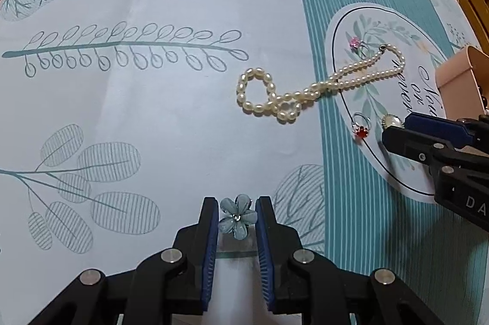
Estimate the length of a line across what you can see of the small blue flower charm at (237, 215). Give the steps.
Real span ≈ 2.3 cm
Opposite edges: (237, 240), (238, 195)
Span in the image = √((238 − 237)² + (240 − 195)²) = 45 px
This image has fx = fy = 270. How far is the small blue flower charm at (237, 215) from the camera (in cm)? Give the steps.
Depth = focal length × real span ÷ span in the image = 270 × 2.3 ÷ 45 = 13.8 cm
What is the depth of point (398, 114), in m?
0.186
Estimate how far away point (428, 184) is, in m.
0.173
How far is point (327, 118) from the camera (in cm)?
17.1
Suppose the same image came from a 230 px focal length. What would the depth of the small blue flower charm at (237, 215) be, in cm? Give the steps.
Depth = focal length × real span ÷ span in the image = 230 × 2.3 ÷ 45 = 11.8 cm
